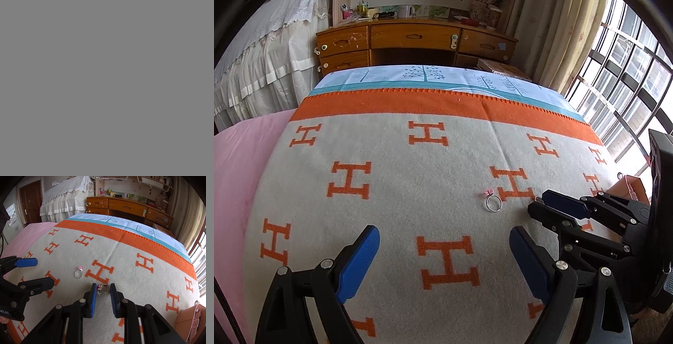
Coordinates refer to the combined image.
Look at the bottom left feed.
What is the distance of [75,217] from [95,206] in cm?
75.9

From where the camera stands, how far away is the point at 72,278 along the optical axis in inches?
5.48

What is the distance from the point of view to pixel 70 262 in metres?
0.164

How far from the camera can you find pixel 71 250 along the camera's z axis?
0.613 ft

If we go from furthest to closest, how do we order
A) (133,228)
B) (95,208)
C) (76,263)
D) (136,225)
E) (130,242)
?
1. (95,208)
2. (136,225)
3. (133,228)
4. (130,242)
5. (76,263)

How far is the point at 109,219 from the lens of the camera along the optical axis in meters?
0.329

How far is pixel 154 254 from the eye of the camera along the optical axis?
181 mm

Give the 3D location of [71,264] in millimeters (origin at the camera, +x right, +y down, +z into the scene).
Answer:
(-68, -1, 160)

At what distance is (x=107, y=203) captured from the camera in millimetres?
787

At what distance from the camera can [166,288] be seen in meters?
0.122

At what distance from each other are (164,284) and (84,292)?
165 millimetres

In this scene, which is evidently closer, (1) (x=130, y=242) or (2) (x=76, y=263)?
(2) (x=76, y=263)

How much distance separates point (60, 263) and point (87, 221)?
0.741 ft

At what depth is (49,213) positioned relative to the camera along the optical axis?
1.102 m

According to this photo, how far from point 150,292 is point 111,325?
0.301ft

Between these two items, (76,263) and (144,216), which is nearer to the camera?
(76,263)

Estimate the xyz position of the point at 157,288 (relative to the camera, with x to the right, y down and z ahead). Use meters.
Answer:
(0.107, 0.047, 0.125)

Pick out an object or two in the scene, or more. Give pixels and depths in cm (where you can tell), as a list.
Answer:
- red-stone ring (105, 288)
- pink-stone ring (79, 273)
- blanket (128, 279): 14.0 cm
